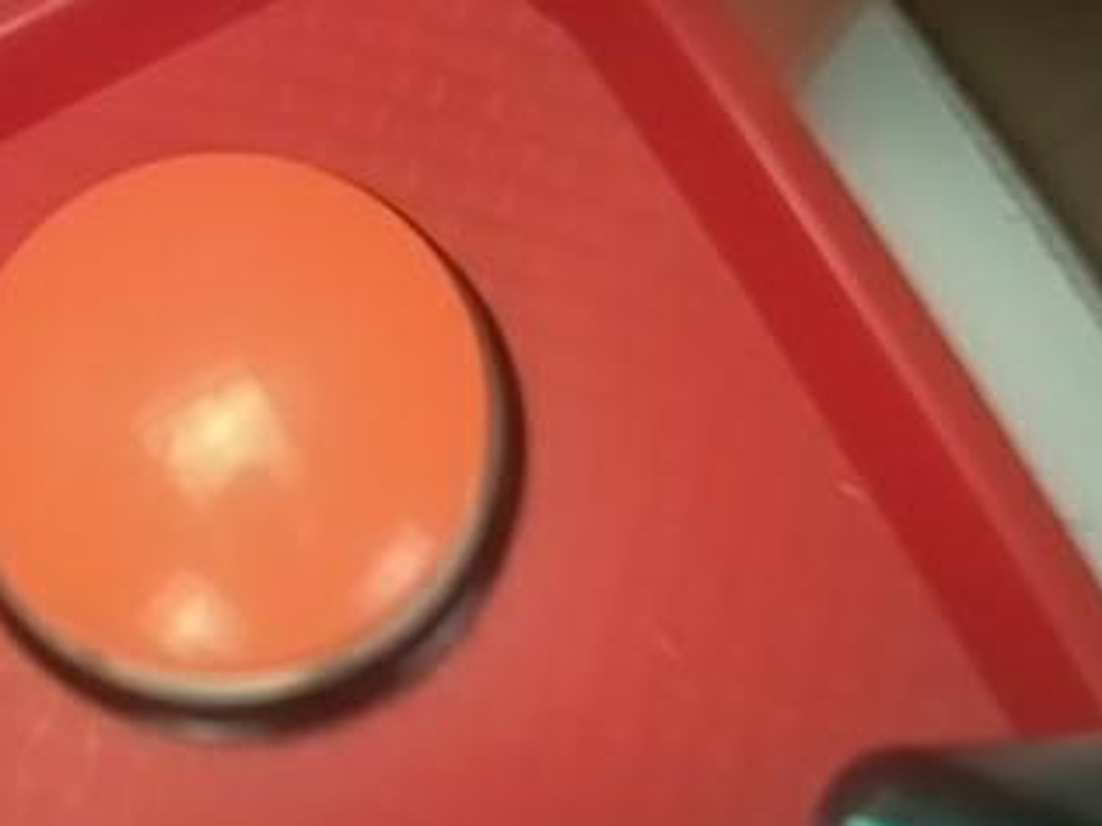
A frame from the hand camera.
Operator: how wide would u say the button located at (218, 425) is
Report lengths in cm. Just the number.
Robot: 7.4
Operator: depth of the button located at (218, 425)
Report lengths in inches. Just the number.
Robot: 5.9
